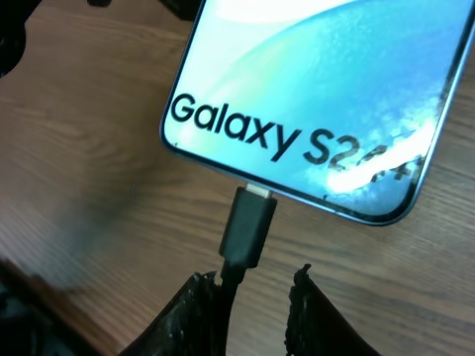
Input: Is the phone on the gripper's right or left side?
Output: Right.
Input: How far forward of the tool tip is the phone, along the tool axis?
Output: Approximately 1.1 cm.
